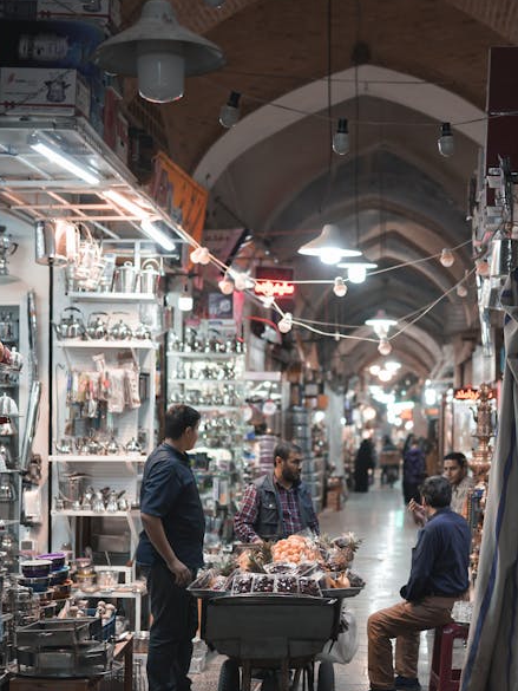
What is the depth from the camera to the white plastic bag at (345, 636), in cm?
637.1
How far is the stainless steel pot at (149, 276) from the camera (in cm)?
798.8
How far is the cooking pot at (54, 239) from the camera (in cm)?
729.7
